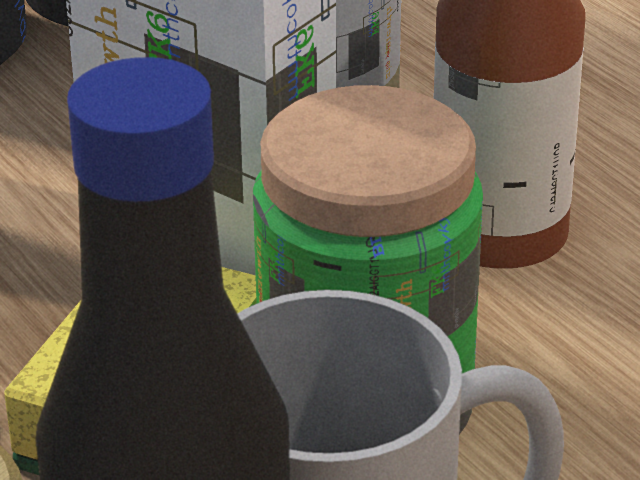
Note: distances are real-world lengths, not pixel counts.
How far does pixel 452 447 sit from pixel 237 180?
0.181m

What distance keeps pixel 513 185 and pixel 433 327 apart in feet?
0.626

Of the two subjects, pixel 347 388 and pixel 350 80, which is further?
pixel 350 80

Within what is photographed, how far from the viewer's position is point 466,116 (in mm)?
729

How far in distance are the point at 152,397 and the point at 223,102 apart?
0.242 m

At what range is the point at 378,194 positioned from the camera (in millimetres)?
608

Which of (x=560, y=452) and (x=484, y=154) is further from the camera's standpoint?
(x=484, y=154)

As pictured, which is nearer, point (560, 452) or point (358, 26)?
point (560, 452)

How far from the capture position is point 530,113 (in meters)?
0.723

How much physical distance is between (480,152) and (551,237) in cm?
5.0

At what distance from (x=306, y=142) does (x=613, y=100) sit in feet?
0.859

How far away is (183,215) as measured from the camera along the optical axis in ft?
1.418

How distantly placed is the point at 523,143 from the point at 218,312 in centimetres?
29.6

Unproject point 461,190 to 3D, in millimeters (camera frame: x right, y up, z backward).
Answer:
(43, 15, -622)

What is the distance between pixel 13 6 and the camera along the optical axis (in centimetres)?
87.2

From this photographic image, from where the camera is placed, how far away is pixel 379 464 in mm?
519

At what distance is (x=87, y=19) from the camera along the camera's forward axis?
701 millimetres

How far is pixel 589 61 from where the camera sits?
2.898 ft

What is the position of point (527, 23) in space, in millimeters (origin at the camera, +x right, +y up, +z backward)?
(72, 75, -706)

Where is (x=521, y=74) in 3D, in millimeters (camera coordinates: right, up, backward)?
(70, 58, -713)

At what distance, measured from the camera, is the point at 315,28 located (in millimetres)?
674
